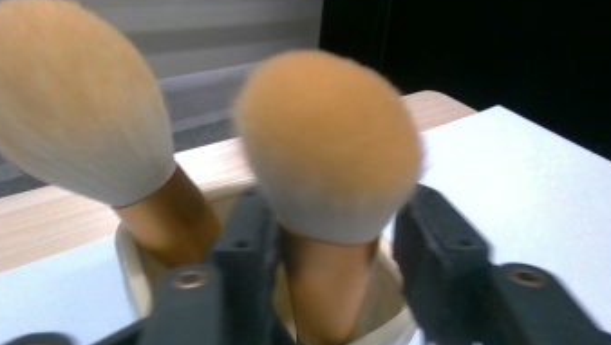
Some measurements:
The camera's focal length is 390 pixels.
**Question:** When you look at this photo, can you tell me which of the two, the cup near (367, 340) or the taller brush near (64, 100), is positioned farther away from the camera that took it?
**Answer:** cup

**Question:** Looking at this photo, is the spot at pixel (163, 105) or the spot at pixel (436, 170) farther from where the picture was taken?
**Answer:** spot at pixel (436, 170)

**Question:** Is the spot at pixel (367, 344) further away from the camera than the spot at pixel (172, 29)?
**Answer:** no

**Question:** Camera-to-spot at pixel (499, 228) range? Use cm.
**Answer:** 32.4

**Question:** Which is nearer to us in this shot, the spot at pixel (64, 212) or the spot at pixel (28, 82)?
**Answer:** spot at pixel (28, 82)

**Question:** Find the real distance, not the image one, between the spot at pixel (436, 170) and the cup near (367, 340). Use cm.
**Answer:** 30.3

